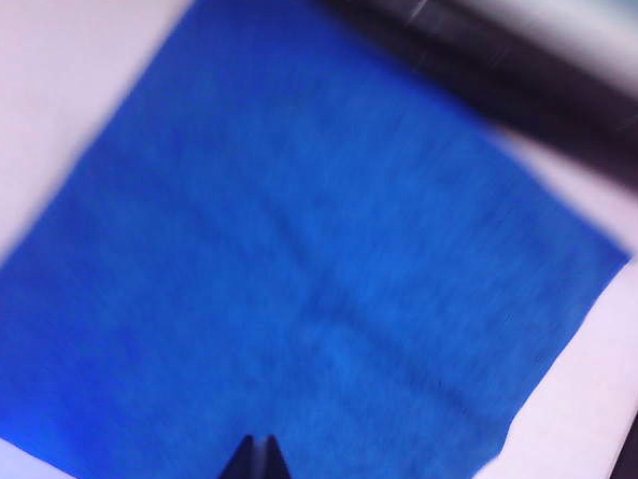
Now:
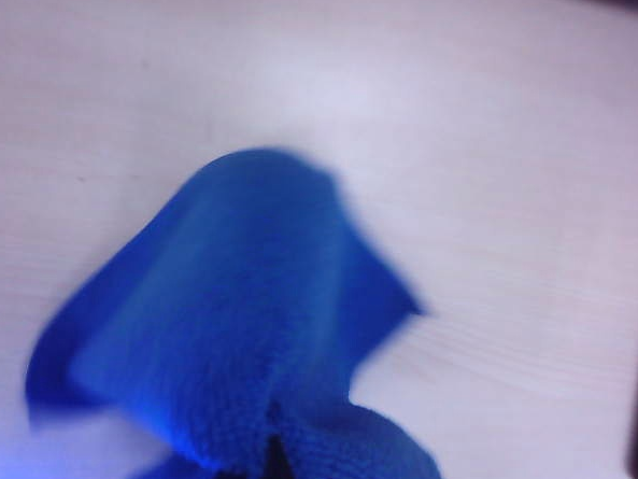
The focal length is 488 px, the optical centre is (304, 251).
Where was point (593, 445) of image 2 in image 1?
out of view
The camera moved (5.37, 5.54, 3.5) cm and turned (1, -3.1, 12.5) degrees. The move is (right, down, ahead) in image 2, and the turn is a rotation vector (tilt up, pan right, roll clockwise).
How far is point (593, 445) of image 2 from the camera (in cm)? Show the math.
In image 1: out of view, so can't triangulate
Depth: about 28.9 cm
